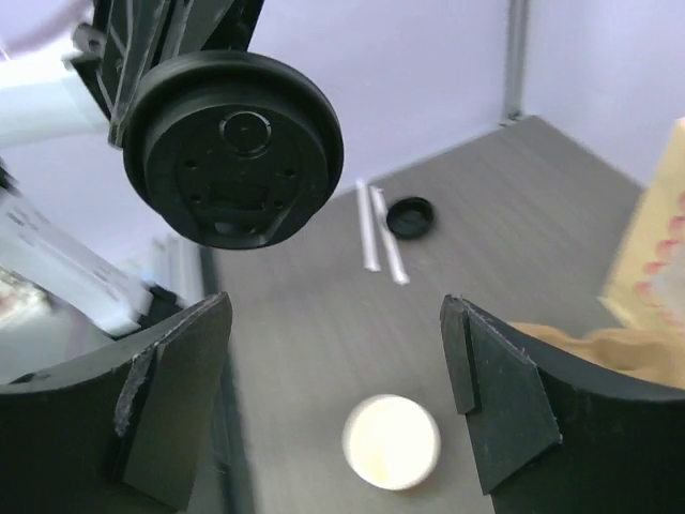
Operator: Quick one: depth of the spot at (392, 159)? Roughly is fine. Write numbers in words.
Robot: Eight hundred eighty-eight millimetres.
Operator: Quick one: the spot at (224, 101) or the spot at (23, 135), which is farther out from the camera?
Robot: The spot at (23, 135).
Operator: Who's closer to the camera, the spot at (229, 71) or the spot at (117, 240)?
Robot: The spot at (229, 71).
